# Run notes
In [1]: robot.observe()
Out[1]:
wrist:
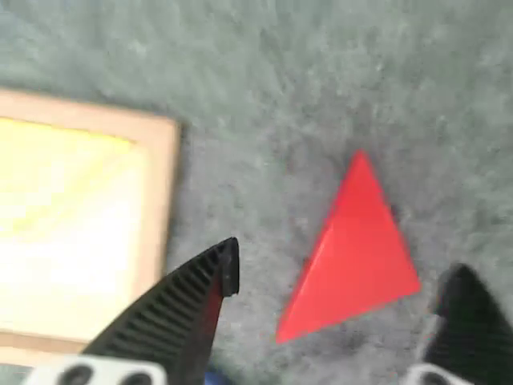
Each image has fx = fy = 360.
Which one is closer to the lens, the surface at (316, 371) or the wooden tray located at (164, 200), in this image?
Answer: The wooden tray located at (164, 200).
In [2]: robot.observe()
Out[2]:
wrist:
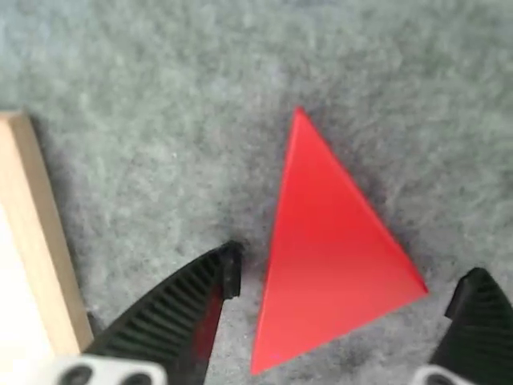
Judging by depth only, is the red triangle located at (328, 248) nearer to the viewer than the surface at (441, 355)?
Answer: No.
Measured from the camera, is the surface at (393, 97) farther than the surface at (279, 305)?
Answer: No.
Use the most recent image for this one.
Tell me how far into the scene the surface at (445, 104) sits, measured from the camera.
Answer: 9.5 centimeters.
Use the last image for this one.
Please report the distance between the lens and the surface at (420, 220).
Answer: 11.0 centimeters.
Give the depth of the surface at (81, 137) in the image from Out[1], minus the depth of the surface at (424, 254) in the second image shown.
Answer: 3.1 centimeters.
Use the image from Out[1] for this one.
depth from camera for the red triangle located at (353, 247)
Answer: 15.8 centimeters.
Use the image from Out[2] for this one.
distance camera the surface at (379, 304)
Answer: 11.1 centimeters.
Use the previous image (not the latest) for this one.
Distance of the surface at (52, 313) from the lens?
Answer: 17.2 centimeters.
